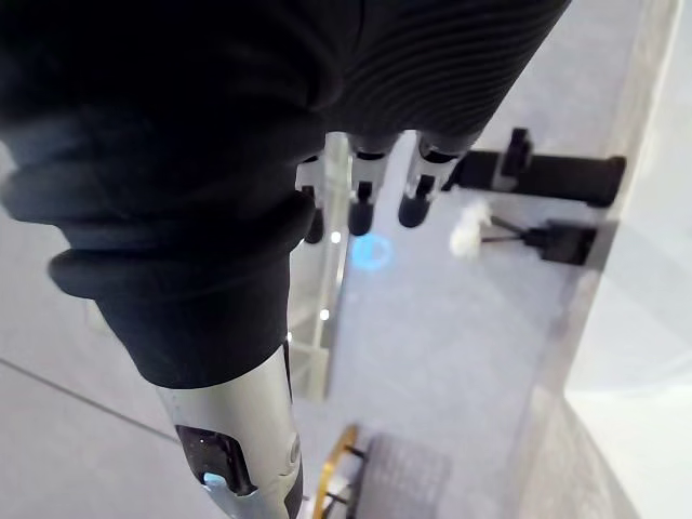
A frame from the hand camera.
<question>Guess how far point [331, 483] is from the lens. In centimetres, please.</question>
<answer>I'd say 48.1 cm.</answer>
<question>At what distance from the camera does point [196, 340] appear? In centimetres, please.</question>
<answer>About 6.1 cm from the camera.</answer>
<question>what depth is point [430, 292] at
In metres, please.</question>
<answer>It's 0.519 m away.</answer>
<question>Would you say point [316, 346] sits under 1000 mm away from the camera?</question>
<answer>yes</answer>
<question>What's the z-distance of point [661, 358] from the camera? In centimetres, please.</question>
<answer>That's 31.6 cm.</answer>
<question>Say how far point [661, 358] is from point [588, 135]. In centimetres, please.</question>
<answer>About 27.3 cm apart.</answer>
